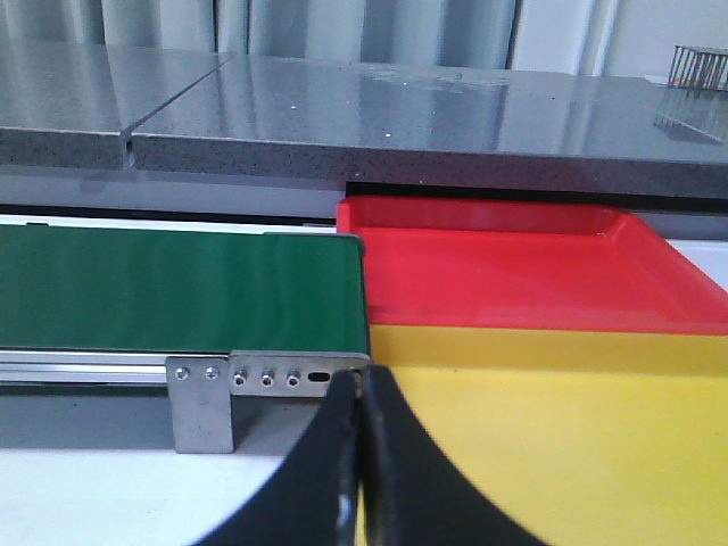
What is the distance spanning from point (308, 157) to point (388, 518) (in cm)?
53.2

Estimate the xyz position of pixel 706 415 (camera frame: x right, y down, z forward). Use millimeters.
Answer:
(231, 104, 377)

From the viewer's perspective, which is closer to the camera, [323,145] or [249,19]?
[323,145]

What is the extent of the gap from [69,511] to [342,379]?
25.8cm

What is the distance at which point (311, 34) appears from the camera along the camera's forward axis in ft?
3.903

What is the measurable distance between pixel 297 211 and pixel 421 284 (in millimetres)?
182

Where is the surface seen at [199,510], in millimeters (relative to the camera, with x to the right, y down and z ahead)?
(-84, 131, 297)

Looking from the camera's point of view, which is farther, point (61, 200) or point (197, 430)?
point (61, 200)

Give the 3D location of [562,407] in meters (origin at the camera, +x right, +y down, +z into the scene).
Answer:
(0.135, 0.099, 0.377)

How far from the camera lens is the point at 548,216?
2.030 ft

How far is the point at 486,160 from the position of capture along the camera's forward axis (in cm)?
58.2

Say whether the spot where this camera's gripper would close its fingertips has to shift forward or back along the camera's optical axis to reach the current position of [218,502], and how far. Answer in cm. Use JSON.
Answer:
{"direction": "forward", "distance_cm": 18.5}

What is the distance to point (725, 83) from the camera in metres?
1.028

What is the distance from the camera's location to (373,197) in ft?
1.998

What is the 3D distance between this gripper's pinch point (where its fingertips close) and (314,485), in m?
0.043

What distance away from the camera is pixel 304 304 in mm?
349

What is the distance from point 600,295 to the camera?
517mm

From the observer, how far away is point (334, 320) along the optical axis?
33.5 centimetres

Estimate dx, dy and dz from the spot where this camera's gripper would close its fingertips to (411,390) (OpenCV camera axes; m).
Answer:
(0.032, 0.058, 0.269)

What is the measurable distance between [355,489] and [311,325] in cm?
24.9

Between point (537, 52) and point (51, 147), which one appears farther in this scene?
point (537, 52)

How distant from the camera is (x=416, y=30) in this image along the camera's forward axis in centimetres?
118.3

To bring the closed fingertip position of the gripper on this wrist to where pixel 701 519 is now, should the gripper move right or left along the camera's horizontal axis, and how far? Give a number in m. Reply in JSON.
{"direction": "right", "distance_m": 0.181}

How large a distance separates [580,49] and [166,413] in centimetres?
109.9

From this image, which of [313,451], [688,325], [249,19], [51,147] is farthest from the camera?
[249,19]

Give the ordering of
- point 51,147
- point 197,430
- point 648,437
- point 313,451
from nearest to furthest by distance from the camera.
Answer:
point 313,451 < point 197,430 < point 648,437 < point 51,147

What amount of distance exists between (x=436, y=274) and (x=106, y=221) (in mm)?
359
